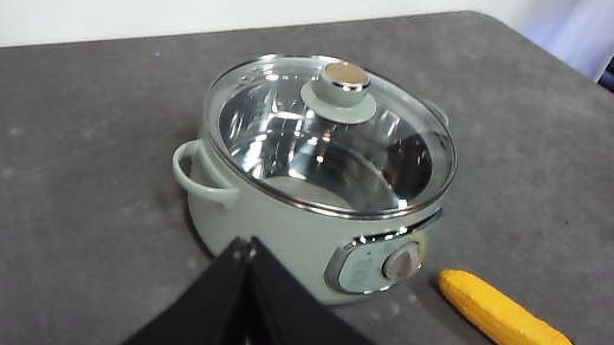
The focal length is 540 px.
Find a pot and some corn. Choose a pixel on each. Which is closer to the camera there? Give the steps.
Pot: at (318, 182), depth ≈ 61.7 cm
Corn: at (508, 320), depth ≈ 48.6 cm
Compare the depths: 48.6 < 61.7
Closer to the camera: corn
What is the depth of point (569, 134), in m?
0.811
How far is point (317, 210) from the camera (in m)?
0.415
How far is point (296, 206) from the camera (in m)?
0.418
